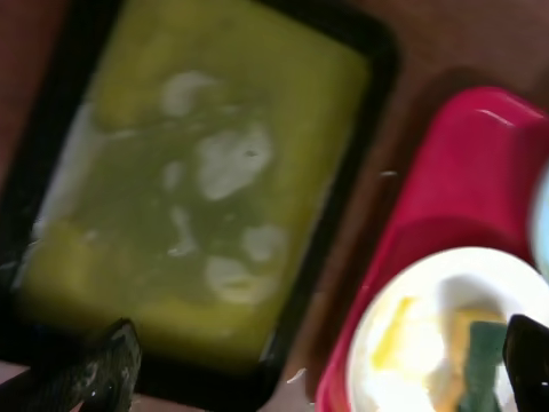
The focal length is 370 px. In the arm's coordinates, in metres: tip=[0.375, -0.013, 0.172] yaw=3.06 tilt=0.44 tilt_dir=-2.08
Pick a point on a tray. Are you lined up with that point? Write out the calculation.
Tray: pixel (9, 339)
Spot straight below the gripper: (276, 238)
Offset right in the picture ≈ -0.161 m
Offset up in the picture ≈ -0.055 m
Picture right, in the arm's axes = (cos(yaw), sin(yaw)) = (cos(3.06), sin(3.06)) = (-0.997, 0.082)
Picture up, in the arm's axes = (-sin(yaw), cos(yaw)) = (-0.082, -0.997)
Move = offset right × picture right + offset up × picture up = -0.161 × (-0.997, 0.082) + (-0.055) × (-0.082, -0.997) = (0.165, 0.042) m
Target = tip + move = (0.375, -0.013) + (0.165, 0.042) = (0.540, 0.029) m
Length of the move = √(0.165² + 0.042²) = 0.170 m
Lined up (within 0.02 m)? 0.170 ≥ 0.02, so no
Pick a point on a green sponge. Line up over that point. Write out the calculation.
Green sponge: pixel (487, 332)
Spot straight below the gripper: (276, 238)
Offset right in the picture ≈ 0.165 m
Offset up in the picture ≈ -0.075 m
Picture right, in the arm's axes = (cos(yaw), sin(yaw)) = (cos(3.06), sin(3.06)) = (-0.997, 0.082)
Picture up, in the arm's axes = (-sin(yaw), cos(yaw)) = (-0.082, -0.997)
Move = offset right × picture right + offset up × picture up = 0.165 × (-0.997, 0.082) + (-0.075) × (-0.082, -0.997) = (-0.158, 0.088) m
Target = tip + move = (0.375, -0.013) + (-0.158, 0.088) = (0.217, 0.075) m
Length of the move = √((-0.158)² + 0.088²) = 0.181 m
Lined up to begin with (within 0.02 m)? 0.181 ≥ 0.02, so no
